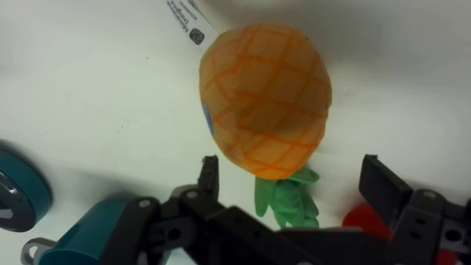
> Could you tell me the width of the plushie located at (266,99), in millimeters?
Approx. 71 millimeters
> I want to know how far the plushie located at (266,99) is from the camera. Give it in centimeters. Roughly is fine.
Approx. 14 centimeters
